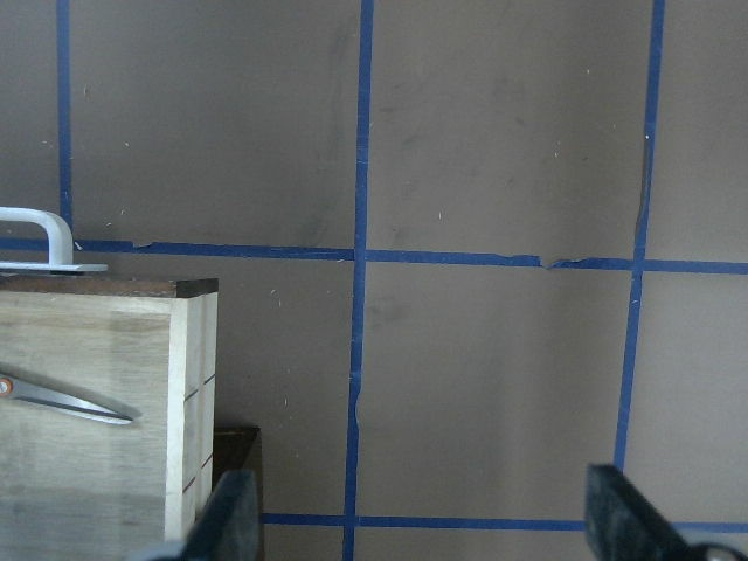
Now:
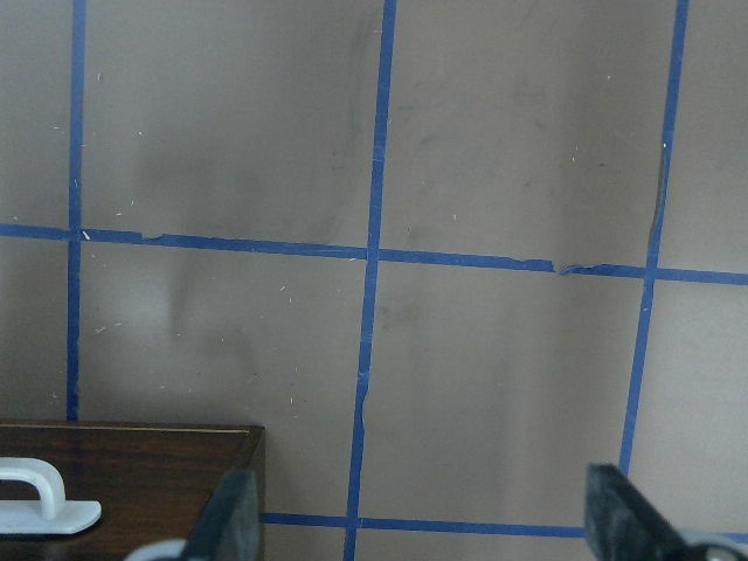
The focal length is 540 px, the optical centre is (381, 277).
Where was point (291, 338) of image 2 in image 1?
[283, 341]
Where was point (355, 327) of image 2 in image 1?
[346, 328]
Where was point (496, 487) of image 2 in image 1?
[491, 483]
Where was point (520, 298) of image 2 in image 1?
[508, 294]
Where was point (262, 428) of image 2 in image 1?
[257, 429]
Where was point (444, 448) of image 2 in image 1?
[438, 445]
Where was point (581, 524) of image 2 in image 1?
[580, 519]
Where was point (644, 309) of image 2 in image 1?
[633, 300]
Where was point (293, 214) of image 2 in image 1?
[280, 218]
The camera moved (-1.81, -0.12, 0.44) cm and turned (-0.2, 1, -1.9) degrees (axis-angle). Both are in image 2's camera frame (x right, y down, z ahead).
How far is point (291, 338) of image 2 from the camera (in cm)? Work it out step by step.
In image 1: (283, 341)
Lens distortion: small
With the camera's turn undone = (283, 341) rotated by (0.2, -1, 1.9) degrees = (271, 336)
Disparity in x = 271 − 291 = -20 px
Pixels from centre = 271 − 381 = -110 px
Depth = (focal length × move right − pixels from centre × move ahead) / disparity = (540 × (-1.81) − (-110) × 0.44) / (-20) = (-977.4 − (-48.4)) / (-20) = -929 / (-20) = 46.5 cm
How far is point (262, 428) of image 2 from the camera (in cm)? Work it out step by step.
In image 1: (257, 429)
Lens distortion: small
With the camera's turn undone = (257, 429) rotated by (0.2, -1, 1.9) degrees = (242, 423)
Disparity in x = 242 − 262 = -20 px
Pixels from centre = 242 − 381 = -139 px
Depth = (focal length × move right − pixels from centre × move ahead) / disparity = (540 × (-1.81) − (-139) × 0.44) / (-20) = (-977.4 − (-61.16)) / (-20) = -916.24 / (-20) = 45.8 cm
